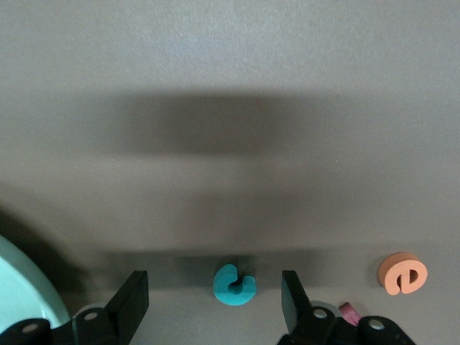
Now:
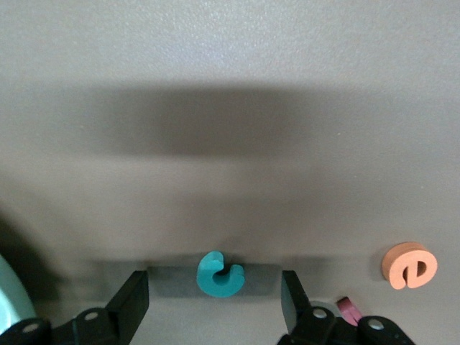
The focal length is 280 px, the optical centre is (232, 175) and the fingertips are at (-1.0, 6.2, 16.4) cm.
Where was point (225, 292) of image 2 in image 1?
[238, 300]
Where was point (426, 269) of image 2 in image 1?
[418, 277]
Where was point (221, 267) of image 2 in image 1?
[235, 279]
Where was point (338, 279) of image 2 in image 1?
[338, 284]
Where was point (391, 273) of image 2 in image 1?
[386, 280]
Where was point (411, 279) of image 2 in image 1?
[404, 285]
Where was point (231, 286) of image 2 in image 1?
[243, 295]
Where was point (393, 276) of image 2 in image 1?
[388, 283]
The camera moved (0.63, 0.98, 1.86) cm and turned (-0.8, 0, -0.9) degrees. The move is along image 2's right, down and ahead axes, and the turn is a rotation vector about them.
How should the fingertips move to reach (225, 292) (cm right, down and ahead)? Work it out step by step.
Same point in image 1: (238, 300)
Lens distortion: small
Without the rotation = (238, 300) rotated by (0.8, 0, 0.9) degrees = (236, 295)
Shift in x = 236 - 225 = 11 px
Pixels from centre = 236 - 232 = 4 px
Depth = (focal length * move right - pixels from centre * move ahead) / shift = (280 * 0.63 - 4 * 1.86) / 11 = (176.4 - 7.44) / 11 = 168.96 / 11 = 15.4 cm
Right of the camera = (x - centre x) * depth / focal length = (225 - 232) * 15.4 / 280 = -0.4 cm
Down from the camera = (y - centre y) * depth / focal length = (292 - 175) * 15.4 / 280 = 6.4 cm
Offset = (right, down, depth) - fingertips = (-0.4, 6.4, 15.4) - (-1.0, 6.2, 16.4) = (0.6, 0.2, -1.0) cm
Is that point where the fingertips would close? yes
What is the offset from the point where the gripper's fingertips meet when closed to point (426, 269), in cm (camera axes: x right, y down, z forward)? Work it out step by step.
Same point in image 1: (418, 277)
Lens distortion: small
Without the rotation = (418, 277) rotated by (0.8, 0, 0.9) degrees = (415, 275)
Shift in x = 415 - 426 = -11 px
Pixels from centre = 415 - 232 = 183 px
Depth = (focal length * move right - pixels from centre * move ahead) / shift = (280 * 0.63 - 183 * 1.86) / (-11) = (176.4 - 340.38) / (-11) = -163.98 / (-11) = 14.9 cm
Right of the camera: about 10.5 cm
Down from the camera: about 5.1 cm
Offset = (right, down, depth) - fingertips = (10.5, 5.1, 14.9) - (-1.0, 6.2, 16.4) = (11.5, -1.1, -1.5) cm
Is that point where the fingertips would close? no
